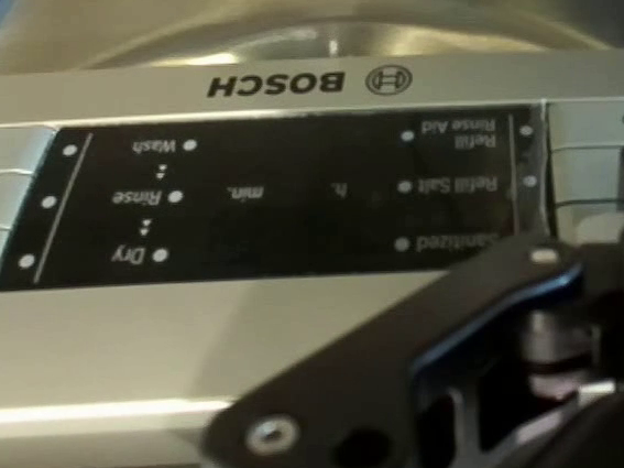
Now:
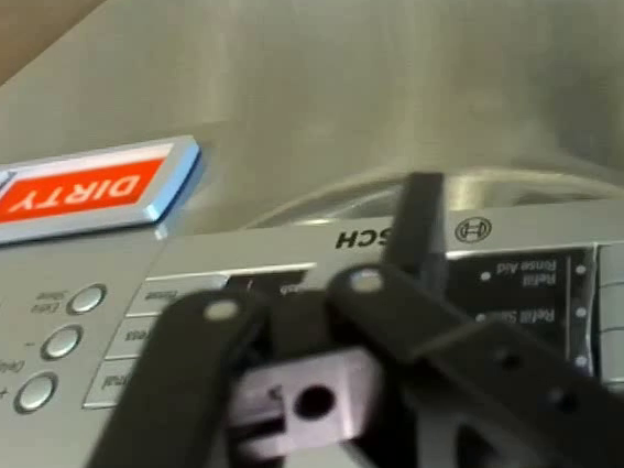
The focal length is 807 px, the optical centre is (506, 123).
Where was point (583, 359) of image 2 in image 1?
[537, 235]
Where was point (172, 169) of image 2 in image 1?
out of view
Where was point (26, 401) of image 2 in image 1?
out of view
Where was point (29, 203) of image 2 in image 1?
out of view
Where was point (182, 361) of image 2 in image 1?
on the gripper
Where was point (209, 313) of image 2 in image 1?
on the gripper
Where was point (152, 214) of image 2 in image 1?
out of view
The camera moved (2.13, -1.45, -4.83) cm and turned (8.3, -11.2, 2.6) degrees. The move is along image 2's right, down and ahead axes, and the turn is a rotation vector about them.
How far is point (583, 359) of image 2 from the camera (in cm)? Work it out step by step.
Same point in image 1: (537, 235)
Lens distortion: small
Corrected for the turn = (537, 235) rotated by (-8.3, 11.2, -2.6) degrees = (710, 357)
Shift in x = 710 - 583 = 127 px
Pixels from centre = 710 - 506 = 204 px
Depth = (focal length * move right - pixels from centre * move ahead) / shift = (807 * 2.13 - 204 * (-4.83)) / 127 = (1718.91 - (-985.32)) / 127 = 2704.23 / 127 = 21.3 cm
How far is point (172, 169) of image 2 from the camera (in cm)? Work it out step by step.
Same point in image 1: out of view, so can't triangulate
Estimated depth: about 33.5 cm
